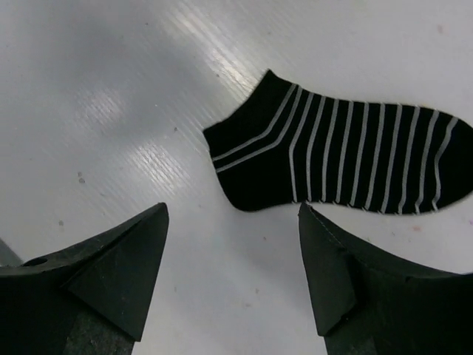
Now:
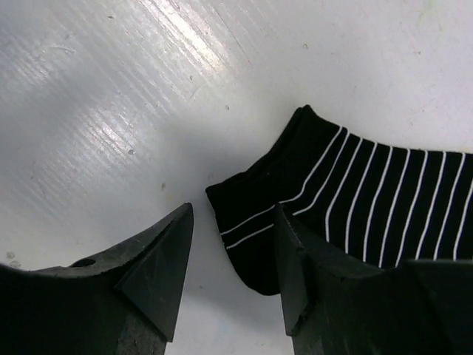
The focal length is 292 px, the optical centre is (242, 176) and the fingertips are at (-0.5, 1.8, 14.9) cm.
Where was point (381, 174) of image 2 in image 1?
[330, 119]
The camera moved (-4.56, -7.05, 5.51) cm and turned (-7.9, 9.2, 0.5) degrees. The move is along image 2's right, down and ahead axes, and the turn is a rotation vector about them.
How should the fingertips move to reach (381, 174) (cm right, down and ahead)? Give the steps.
Match in image 1: (330, 119)
Lens distortion: small
With the camera's turn undone = (330, 119) rotated by (7.9, -9.2, -0.5) degrees = (282, 78)
Shift in x = 282 - 381 = -99 px
Pixels from centre = 282 - 242 = 40 px
Depth = (focal length * move right - pixels from centre * move ahead) / shift = (292 * (-4.56) - 40 * 5.51) / (-99) = (-1331.52 - 220.4) / (-99) = -1551.92 / (-99) = 15.7 cm
Right of the camera = (x - centre x) * depth / focal length = (381 - 242) * 15.7 / 292 = 7.5 cm
Down from the camera = (y - centre y) * depth / focal length = (174 - 176) * 15.7 / 292 = -0.1 cm
From the fingertips = (right, down, depth) - fingertips = (7.5, -0.1, 15.7) - (-0.5, 1.8, 14.9) = (8.0, -1.9, 0.8) cm
Between the fingers? no
